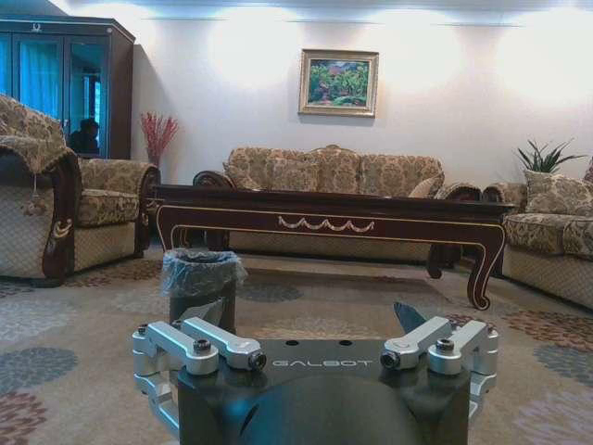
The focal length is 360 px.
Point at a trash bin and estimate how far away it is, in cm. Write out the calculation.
Pixel: (200, 278)
Edge pixels: (161, 280), (235, 292)
Size in the image = sqrt((235 - 161)^2 + (292 - 280)^2) = 75 px
Real size ≈ 23.4 cm
Depth = focal length * real size / size in the image = 360 * 23.4 / 75 = 112.3 cm
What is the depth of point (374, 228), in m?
1.733
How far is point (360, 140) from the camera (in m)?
3.767
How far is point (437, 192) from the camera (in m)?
2.988
